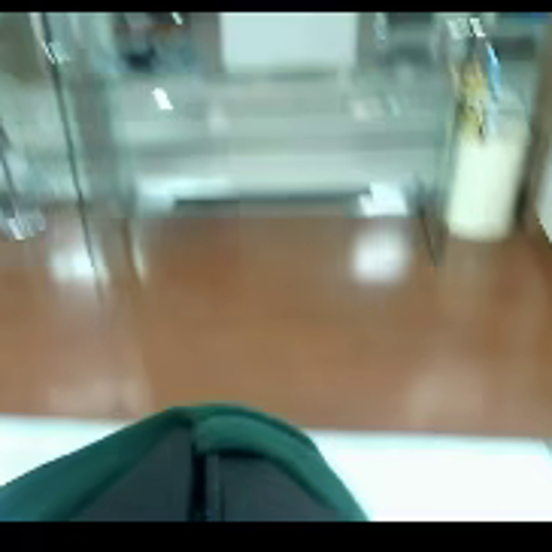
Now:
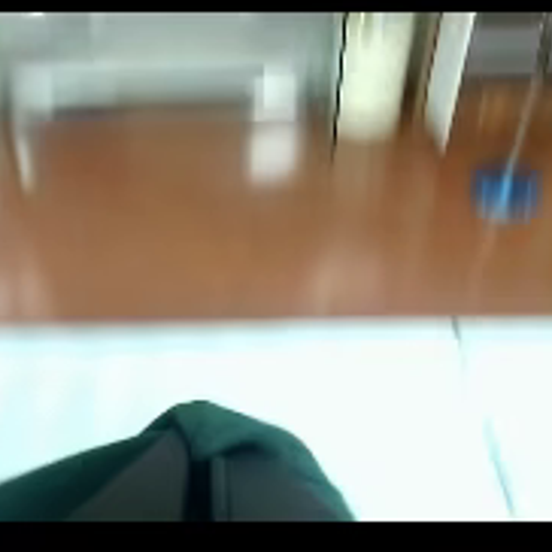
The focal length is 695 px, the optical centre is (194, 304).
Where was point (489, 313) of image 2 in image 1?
out of view
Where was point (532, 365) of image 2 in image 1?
out of view
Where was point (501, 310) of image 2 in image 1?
out of view
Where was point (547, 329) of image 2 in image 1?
out of view
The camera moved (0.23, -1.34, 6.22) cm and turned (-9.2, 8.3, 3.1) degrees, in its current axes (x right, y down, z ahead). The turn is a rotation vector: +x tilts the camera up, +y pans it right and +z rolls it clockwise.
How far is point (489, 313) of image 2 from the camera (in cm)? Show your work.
Match in image 1: out of view, so can't triangulate
Depth by eye ≈ 88.1 cm
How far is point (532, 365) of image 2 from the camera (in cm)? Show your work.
Match in image 1: out of view, so can't triangulate
Depth by eye ≈ 82.5 cm
